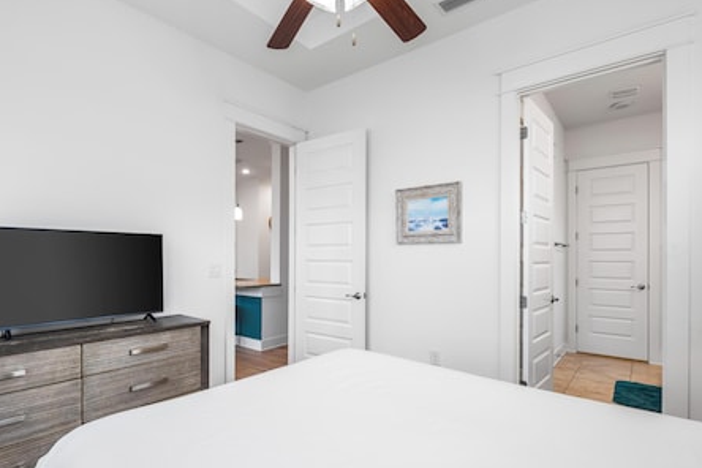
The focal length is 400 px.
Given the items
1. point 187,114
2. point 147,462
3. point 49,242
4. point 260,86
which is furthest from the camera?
point 260,86

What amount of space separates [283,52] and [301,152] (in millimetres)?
847

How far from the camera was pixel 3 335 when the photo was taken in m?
1.86

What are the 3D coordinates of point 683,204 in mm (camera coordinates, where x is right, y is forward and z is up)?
(1737, 2418, 133)

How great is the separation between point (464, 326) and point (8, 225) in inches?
117

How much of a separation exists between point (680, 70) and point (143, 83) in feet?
10.4

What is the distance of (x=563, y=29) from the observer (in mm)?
2870

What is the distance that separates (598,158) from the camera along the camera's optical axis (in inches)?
213

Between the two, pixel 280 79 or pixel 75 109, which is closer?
pixel 75 109

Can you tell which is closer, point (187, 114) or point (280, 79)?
point (187, 114)

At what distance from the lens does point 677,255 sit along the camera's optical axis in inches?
94.7

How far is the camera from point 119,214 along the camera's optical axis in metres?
2.53

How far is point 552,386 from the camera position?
371 cm

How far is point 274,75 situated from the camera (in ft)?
12.4

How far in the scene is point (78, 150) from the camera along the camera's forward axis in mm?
2358

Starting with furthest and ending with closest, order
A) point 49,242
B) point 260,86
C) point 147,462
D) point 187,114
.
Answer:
point 260,86, point 187,114, point 49,242, point 147,462

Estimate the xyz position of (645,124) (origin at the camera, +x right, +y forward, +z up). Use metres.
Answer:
(3.23, 5.13, 1.18)

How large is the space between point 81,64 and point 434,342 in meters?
3.07

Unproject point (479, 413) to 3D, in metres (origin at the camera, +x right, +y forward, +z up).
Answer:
(0.42, 1.36, -0.60)

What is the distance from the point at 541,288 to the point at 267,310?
10.8 feet

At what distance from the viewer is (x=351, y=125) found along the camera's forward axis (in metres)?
3.83

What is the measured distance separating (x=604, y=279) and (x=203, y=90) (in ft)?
16.4

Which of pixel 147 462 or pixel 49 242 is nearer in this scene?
pixel 147 462
